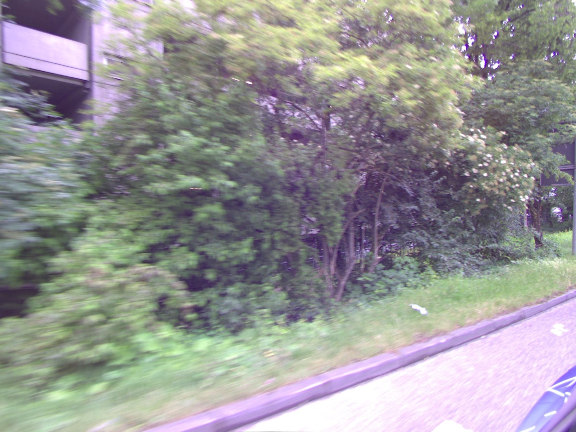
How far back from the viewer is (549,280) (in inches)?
275

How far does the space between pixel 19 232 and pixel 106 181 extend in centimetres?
247

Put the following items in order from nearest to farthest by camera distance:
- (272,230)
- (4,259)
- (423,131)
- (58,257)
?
(58,257) → (4,259) → (272,230) → (423,131)

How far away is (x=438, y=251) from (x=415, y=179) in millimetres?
1818

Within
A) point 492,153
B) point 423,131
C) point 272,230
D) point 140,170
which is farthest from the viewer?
point 492,153

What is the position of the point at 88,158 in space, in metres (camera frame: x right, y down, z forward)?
(-3.55, -0.98, 6.20)

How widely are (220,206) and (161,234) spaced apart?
40.4 inches

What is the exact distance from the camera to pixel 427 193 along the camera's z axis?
9.05m

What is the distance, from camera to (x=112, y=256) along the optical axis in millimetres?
4090

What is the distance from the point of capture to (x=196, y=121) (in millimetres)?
4863

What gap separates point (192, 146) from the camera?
5.07 m

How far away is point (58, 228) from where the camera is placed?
14.1ft

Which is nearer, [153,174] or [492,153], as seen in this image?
[153,174]

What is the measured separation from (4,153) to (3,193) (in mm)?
1032

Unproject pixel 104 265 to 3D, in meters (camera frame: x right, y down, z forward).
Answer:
(-2.08, 0.54, 3.96)

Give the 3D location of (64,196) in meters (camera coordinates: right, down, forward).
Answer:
(-2.84, -0.23, 4.41)

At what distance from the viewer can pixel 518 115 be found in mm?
9887

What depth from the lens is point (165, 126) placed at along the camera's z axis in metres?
5.25

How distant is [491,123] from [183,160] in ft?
28.4

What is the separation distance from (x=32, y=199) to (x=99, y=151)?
1.95m

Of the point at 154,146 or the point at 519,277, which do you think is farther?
the point at 519,277

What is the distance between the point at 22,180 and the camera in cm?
367
